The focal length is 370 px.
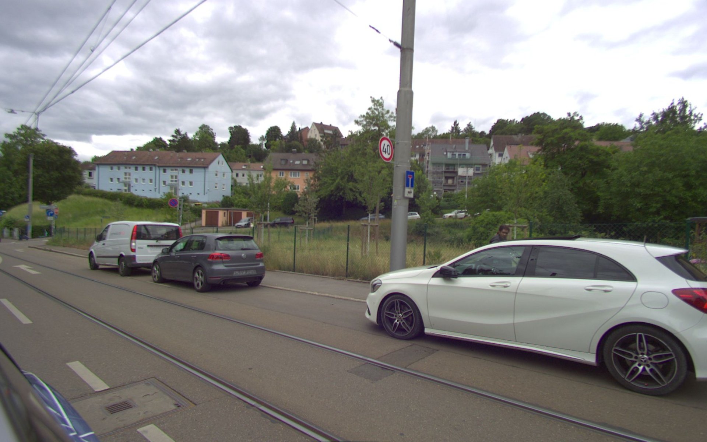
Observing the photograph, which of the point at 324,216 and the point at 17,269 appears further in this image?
the point at 324,216

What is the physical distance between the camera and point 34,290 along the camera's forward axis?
9.67m

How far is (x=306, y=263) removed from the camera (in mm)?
12495

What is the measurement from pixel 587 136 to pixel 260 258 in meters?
45.4

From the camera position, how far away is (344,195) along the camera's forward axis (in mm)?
53824

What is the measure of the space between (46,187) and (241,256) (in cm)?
6890

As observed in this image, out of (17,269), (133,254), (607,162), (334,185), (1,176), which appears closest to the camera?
(133,254)

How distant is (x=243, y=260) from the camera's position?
371 inches

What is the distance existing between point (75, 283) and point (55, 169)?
6668cm

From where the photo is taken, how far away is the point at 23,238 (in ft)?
149

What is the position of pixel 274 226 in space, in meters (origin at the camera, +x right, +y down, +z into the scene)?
(-10.76, 0.91, 53.77)

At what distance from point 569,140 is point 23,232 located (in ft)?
220

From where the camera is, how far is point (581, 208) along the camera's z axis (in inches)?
1691

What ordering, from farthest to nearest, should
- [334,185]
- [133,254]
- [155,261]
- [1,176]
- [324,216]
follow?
[1,176] → [324,216] → [334,185] → [133,254] → [155,261]

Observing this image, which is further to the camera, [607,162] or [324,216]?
[324,216]

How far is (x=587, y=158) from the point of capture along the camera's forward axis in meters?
40.5

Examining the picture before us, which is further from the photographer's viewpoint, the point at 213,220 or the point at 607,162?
the point at 213,220

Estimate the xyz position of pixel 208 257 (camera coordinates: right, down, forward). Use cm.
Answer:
(-336, 89, 886)

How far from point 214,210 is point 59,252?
49.1 metres

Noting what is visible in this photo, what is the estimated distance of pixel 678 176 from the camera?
36621 millimetres

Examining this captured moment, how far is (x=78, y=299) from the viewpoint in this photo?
8202mm

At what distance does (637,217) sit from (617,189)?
5094mm

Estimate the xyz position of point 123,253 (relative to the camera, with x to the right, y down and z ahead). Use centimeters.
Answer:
(-755, 111, 1235)
